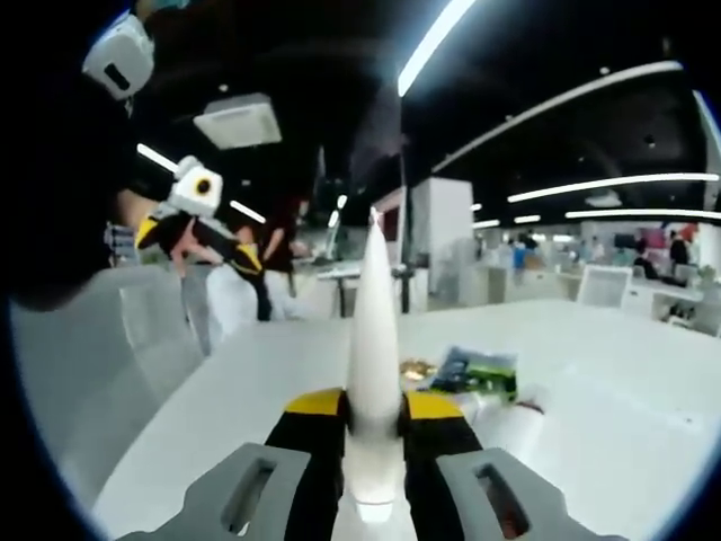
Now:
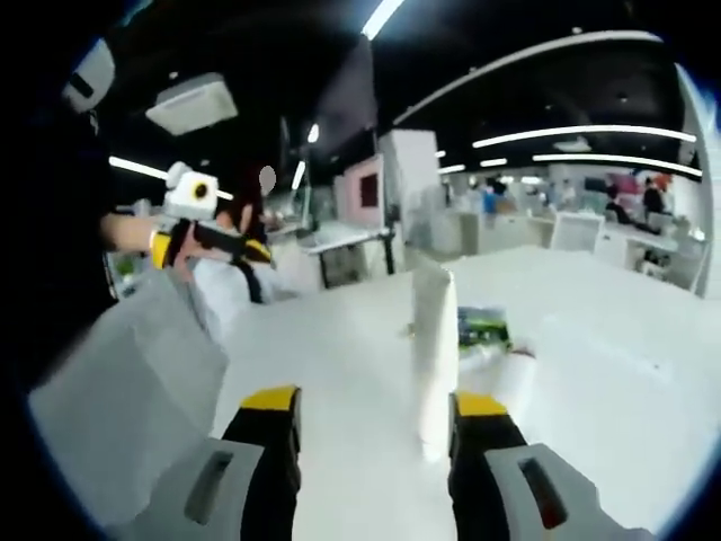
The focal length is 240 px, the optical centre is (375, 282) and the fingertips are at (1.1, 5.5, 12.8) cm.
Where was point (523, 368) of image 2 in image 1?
[528, 422]
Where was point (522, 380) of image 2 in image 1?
[525, 434]
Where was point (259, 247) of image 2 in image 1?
[251, 254]
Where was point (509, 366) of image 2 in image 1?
[510, 419]
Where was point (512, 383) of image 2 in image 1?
[512, 437]
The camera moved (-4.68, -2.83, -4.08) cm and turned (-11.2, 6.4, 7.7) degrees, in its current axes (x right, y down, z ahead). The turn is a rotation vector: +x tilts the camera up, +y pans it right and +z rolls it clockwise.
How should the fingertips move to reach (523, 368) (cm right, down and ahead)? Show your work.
In image 1: (528, 422)
Lens distortion: too large to triangulate
Estimated depth ~ 22.6 cm
Right of the camera ~ 17.0 cm
Down from the camera ~ 9.9 cm
From the fingertips = (right, down, depth) - fingertips = (17.0, 9.9, 22.6) - (1.1, 5.5, 12.8) = (15.9, 4.4, 9.8) cm
Would the fingertips close on that exact spot? no
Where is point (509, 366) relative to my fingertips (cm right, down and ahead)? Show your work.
In image 1: (510, 419)
Lens distortion: noticeable, but triangulation still works here
Without the rotation = (510, 419) rotated by (11.2, -6.4, -7.7) degrees = (480, 342)
Shift in x = 480 - 509 = -29 px
Pixels from centre = 480 - 375 = 105 px
Depth = (focal length * move right - pixels from centre * move ahead) / shift = (240 * (-4.68) - 105 * (-4.08)) / (-29) = (-1123.2 - (-428.4)) / (-29) = -694.8 / (-29) = 24.0 cm
Right of the camera ~ 15.9 cm
Down from the camera ~ 10.0 cm
From the fingertips = (right, down, depth) - fingertips = (15.9, 10.0, 24.0) - (1.1, 5.5, 12.8) = (14.8, 4.5, 11.2) cm
Would the fingertips close on that exact spot? no
